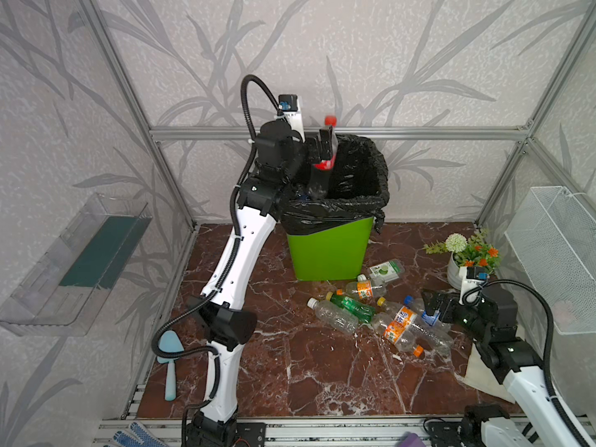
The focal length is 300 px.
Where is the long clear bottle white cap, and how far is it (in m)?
(328, 311), 0.919 m
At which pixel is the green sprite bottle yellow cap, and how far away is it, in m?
(364, 312), 0.915 m
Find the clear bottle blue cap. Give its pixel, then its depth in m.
(419, 322), 0.918 m
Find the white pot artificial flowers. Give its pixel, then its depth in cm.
(474, 252), 95.7 cm
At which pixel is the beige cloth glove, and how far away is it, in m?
(477, 371), 0.853 m
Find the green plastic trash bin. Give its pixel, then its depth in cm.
(338, 257), 99.7 cm
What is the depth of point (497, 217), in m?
1.196
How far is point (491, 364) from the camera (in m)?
0.569
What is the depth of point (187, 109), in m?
0.932
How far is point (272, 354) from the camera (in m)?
0.894
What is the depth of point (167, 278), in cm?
111.6
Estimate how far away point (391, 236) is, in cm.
120.1
